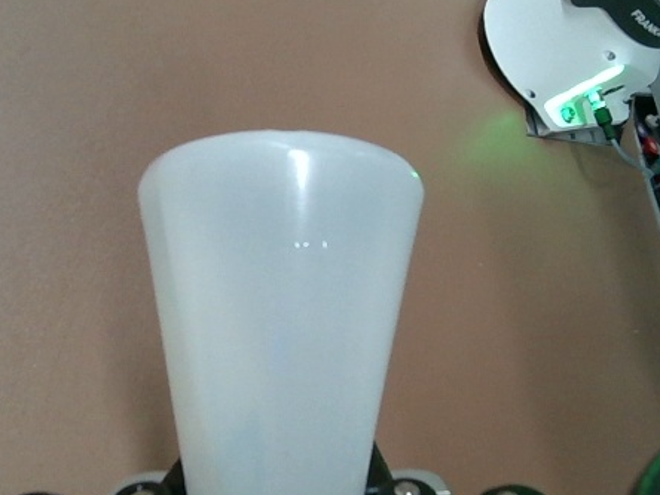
Tell me the distance between the camera and the sauce bottle at (281, 364).
A: 0.337 m B: 0.120 m C: 0.169 m D: 0.239 m
B
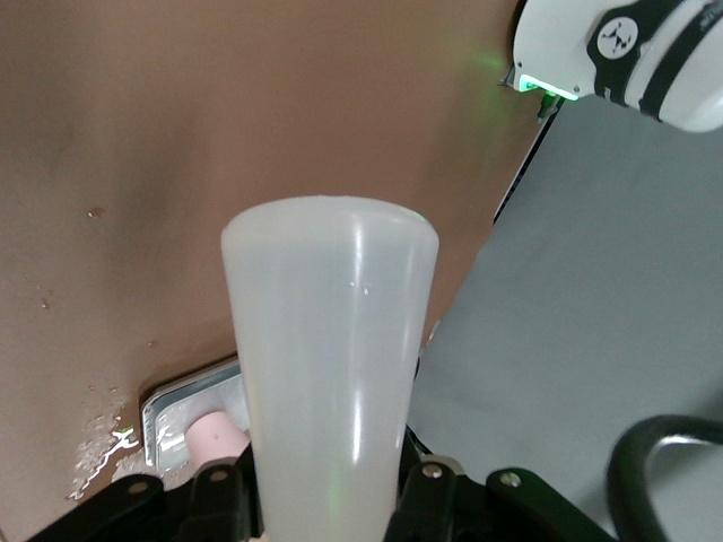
Tell me the distance between the camera and the spot at (173, 408).
A: 0.778 m B: 1.247 m C: 0.485 m
C
